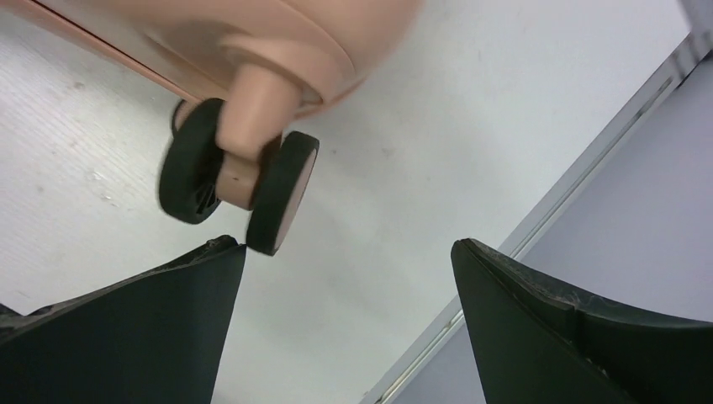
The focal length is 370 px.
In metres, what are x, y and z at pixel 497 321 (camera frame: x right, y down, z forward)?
(0.043, 0.036, 0.108)

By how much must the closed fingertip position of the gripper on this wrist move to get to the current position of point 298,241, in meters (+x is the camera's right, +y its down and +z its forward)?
(-0.051, 0.021, 0.205)

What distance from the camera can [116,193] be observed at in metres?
0.301

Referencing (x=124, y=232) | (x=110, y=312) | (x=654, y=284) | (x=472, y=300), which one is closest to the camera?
(x=110, y=312)

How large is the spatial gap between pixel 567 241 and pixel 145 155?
469 mm

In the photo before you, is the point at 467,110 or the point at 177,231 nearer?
the point at 177,231

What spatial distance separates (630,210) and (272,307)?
414 mm

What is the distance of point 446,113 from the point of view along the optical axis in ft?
1.221

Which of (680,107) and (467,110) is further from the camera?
(680,107)

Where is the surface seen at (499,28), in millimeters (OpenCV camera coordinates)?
(150, -177, 370)

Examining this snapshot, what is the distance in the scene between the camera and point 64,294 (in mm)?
304

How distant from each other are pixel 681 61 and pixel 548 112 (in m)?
0.224

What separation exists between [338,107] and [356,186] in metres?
0.077

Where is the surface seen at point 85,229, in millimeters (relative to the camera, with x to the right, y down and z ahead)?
(-223, 23, 300)

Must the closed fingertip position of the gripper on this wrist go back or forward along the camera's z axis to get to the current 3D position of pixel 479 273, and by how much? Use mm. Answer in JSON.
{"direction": "back", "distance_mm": 27}

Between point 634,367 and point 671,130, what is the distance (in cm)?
54.0

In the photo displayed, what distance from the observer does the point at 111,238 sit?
1.006 ft

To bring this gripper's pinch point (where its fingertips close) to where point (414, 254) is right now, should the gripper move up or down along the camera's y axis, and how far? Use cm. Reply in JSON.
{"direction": "down", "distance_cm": 3.9}

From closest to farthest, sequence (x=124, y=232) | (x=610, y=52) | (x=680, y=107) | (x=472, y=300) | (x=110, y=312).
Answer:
(x=110, y=312), (x=472, y=300), (x=124, y=232), (x=610, y=52), (x=680, y=107)

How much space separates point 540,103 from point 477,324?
0.356m

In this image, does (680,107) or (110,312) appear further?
(680,107)

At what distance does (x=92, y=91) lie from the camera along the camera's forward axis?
0.927 feet

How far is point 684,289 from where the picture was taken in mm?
327

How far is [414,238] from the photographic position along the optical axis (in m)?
0.390

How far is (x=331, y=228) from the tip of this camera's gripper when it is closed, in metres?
0.213

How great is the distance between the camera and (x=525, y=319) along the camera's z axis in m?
0.091

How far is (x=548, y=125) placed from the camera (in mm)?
412
